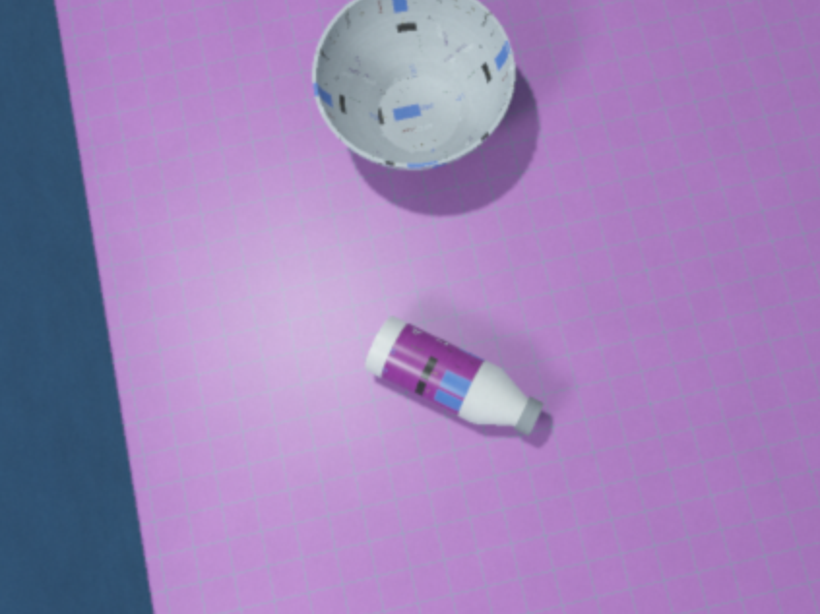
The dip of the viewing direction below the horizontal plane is 76°.
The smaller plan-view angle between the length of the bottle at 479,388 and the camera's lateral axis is 27°.
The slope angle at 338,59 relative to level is 65°.
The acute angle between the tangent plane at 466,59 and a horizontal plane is 56°.
